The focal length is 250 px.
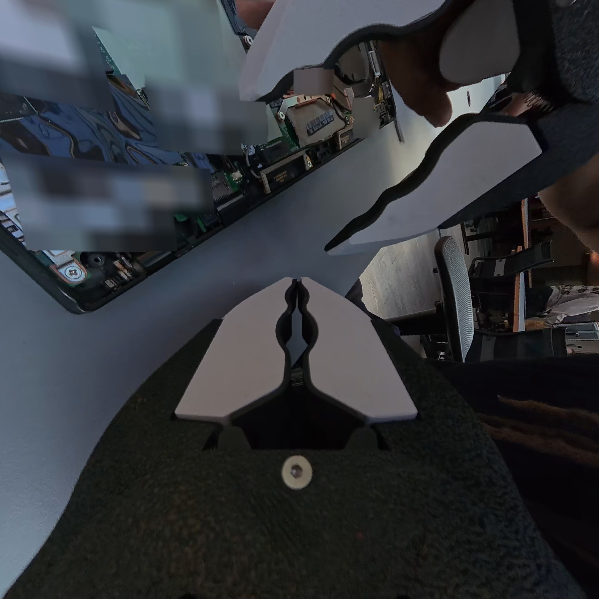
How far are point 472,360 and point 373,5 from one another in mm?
2262

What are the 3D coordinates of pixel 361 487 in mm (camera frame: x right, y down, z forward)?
(12, 35, 47)

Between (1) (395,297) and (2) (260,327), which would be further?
(1) (395,297)

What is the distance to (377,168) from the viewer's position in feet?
0.851

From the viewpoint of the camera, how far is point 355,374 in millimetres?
73

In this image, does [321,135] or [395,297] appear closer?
[321,135]

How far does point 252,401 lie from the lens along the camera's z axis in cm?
6.6

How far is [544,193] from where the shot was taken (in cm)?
21.7

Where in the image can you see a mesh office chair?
(454, 298)

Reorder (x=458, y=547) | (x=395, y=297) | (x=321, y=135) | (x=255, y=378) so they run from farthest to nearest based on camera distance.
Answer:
1. (x=395, y=297)
2. (x=321, y=135)
3. (x=255, y=378)
4. (x=458, y=547)

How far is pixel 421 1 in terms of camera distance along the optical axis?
0.245 ft

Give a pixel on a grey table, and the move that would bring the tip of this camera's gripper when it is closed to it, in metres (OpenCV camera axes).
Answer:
(259,243), offset (-0.023, -0.023, 0.005)

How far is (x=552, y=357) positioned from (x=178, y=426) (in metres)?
0.253

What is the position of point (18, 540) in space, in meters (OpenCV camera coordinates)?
(-0.087, 0.075, 0.078)

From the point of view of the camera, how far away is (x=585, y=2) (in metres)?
0.067

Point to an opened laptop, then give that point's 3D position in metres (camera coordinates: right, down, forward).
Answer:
(311, 126), at (0.008, -0.113, 0.165)

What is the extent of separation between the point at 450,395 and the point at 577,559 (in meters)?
0.128

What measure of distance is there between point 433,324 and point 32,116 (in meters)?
0.543

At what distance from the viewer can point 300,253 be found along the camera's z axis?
174 millimetres

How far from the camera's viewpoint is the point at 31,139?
74 millimetres
